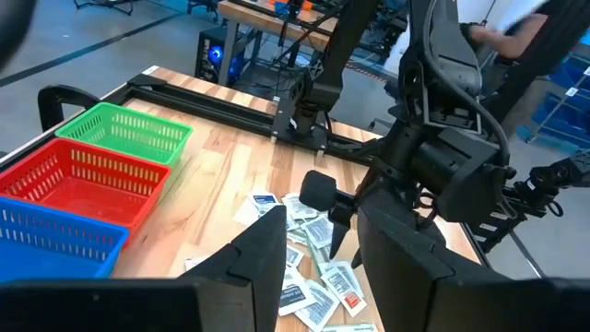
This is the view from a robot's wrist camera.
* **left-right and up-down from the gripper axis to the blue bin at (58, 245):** 269 millimetres left / 132 millimetres down.
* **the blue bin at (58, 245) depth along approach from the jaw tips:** 174 millimetres.
